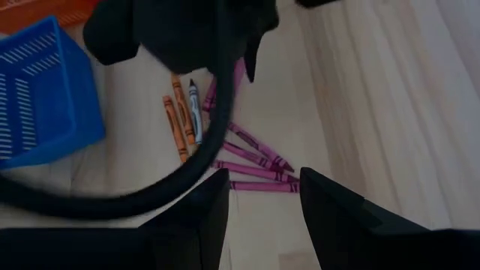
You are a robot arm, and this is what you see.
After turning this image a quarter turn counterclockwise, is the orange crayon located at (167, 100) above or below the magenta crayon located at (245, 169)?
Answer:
below
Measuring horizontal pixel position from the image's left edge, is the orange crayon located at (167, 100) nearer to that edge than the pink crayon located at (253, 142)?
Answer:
yes
